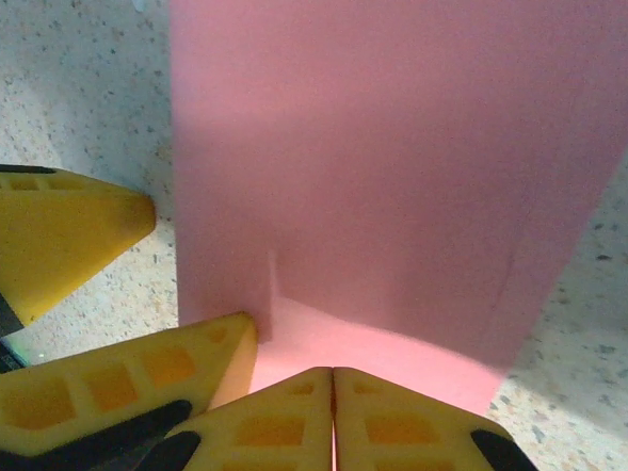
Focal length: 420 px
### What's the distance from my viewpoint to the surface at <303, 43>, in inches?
About 3.9 inches from the camera.

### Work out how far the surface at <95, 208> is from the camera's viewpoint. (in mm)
Close to 148 millimeters.

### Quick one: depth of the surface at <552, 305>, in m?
The depth is 0.082 meters.

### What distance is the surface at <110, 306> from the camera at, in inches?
About 8.5 inches from the camera.

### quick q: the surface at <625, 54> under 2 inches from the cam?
Nope

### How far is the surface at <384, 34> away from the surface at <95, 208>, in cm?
approx 11.5 centimeters

